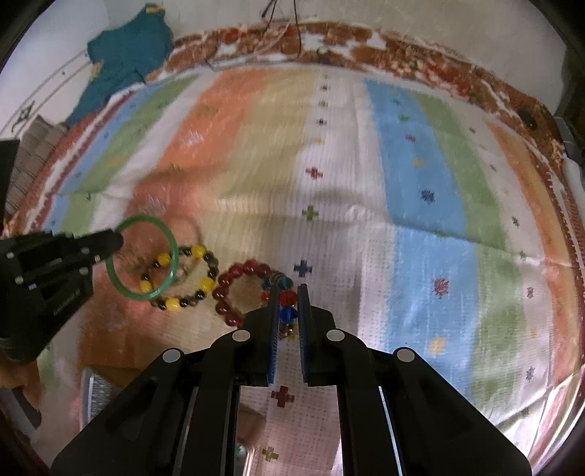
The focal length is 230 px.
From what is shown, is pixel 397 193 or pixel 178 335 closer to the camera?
pixel 178 335

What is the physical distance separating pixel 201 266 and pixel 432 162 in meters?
0.326

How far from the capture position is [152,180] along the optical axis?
0.254 meters

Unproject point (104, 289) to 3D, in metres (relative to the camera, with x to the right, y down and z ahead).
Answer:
(-0.210, 0.056, 0.183)

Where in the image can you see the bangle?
[146, 256]

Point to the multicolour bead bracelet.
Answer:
(287, 297)

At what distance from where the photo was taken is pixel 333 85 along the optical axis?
0.356 metres

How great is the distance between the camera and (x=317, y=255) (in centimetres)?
20.4

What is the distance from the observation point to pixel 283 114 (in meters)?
0.308

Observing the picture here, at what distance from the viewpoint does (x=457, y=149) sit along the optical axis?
0.283m

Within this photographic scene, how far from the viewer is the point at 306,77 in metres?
0.371

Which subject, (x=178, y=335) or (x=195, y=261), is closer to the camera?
(x=178, y=335)

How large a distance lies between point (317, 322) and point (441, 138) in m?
0.382

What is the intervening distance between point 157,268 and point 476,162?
489 mm

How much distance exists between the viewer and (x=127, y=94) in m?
0.426

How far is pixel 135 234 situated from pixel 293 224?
185 millimetres

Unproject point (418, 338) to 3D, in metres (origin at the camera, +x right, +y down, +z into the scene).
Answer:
(0.115, 0.090, 0.166)

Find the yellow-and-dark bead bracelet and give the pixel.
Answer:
[190, 278]

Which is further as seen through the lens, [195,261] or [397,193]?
[397,193]

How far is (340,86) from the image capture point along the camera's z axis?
35.6cm
